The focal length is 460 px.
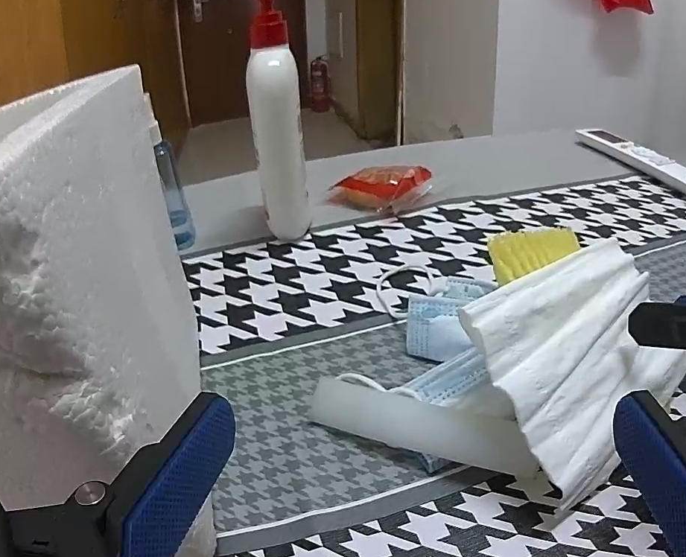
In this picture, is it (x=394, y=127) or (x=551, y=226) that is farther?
(x=394, y=127)

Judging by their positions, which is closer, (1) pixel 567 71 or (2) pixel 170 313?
(2) pixel 170 313

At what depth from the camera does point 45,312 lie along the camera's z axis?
0.278ft

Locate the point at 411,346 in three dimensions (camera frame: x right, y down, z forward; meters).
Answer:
(0.036, 0.037, 0.244)

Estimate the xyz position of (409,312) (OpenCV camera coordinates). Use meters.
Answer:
(0.035, 0.018, 0.244)

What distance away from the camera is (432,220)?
14.40 inches

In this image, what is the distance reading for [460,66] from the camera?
145.2 centimetres

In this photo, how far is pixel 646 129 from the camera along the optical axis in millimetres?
1463

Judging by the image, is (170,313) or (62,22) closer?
(170,313)

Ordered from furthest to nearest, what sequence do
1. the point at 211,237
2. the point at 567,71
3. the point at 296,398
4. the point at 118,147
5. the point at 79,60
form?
the point at 567,71
the point at 79,60
the point at 211,237
the point at 296,398
the point at 118,147

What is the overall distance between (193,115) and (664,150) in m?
3.409

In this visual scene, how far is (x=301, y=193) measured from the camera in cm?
34.4

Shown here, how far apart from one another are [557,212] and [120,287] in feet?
1.144

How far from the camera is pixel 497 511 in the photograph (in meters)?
0.164

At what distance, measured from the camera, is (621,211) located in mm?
360

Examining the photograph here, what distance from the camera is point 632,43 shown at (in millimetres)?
1246

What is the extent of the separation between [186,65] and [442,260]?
12.136 ft

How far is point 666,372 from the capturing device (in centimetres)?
17.3

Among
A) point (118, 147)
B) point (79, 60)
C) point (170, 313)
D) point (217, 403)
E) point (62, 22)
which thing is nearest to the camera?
point (217, 403)

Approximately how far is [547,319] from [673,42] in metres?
1.863

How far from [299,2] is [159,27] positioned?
4.322 ft

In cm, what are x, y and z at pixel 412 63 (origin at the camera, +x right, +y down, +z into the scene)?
(28.0, -94.9, 185.4)

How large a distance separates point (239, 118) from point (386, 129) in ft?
4.778
